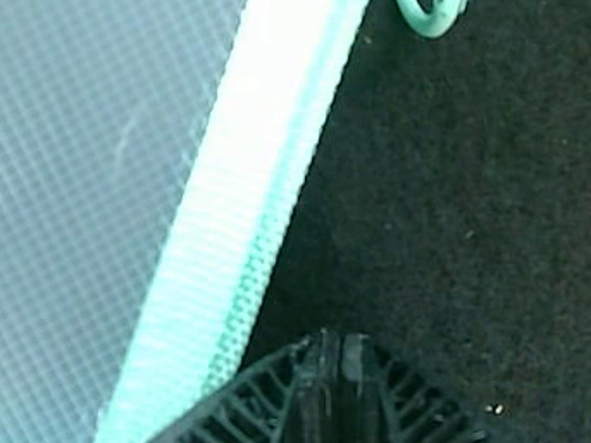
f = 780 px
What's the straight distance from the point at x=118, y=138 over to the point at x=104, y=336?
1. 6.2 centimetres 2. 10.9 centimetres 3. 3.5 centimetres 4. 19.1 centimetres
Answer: 3. 3.5 centimetres
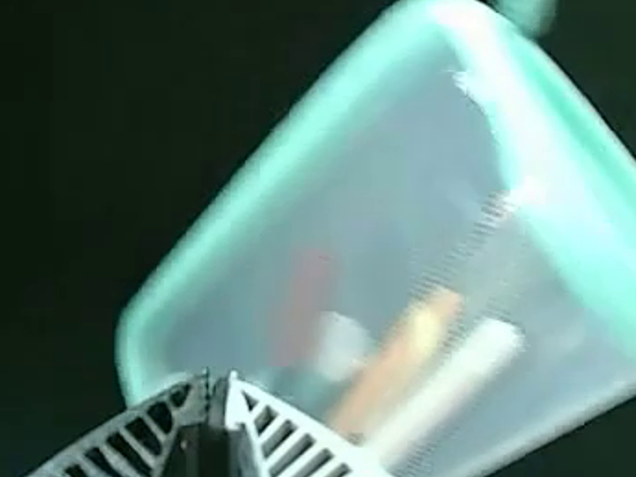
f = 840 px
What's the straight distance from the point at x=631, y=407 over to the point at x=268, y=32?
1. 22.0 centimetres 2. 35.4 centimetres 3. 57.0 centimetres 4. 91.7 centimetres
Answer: 1. 22.0 centimetres
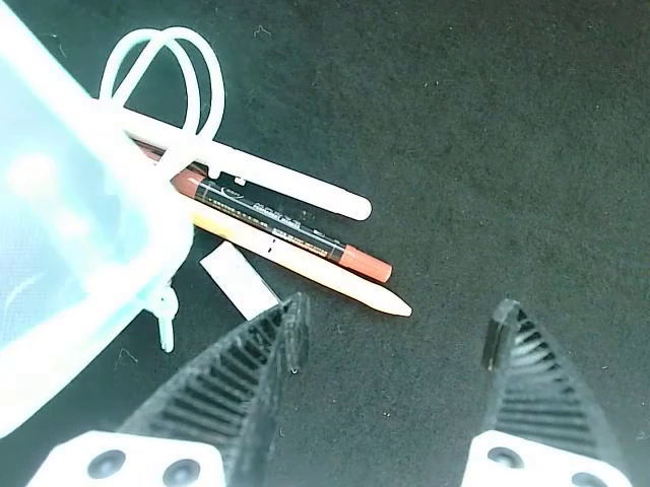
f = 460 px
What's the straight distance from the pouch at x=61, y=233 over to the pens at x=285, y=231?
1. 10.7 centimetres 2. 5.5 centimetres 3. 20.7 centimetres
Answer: 1. 10.7 centimetres
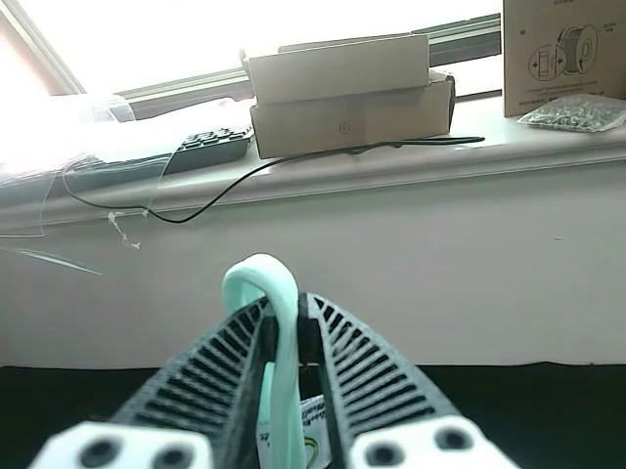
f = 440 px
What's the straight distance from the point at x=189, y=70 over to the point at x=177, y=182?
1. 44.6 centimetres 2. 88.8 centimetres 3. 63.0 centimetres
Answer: 1. 44.6 centimetres
